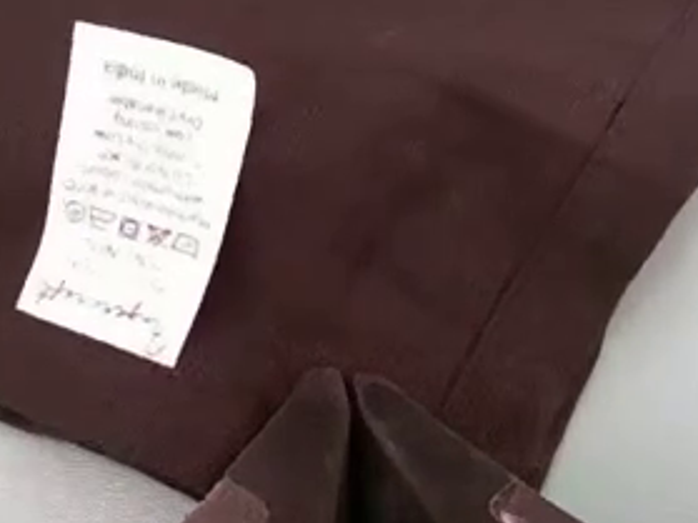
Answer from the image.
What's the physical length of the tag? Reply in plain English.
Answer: The object referred to as the tag is roughly 4.9 cm long.
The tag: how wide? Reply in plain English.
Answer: A grasp on the tag requires a jaw opening of about 2.9 cm.
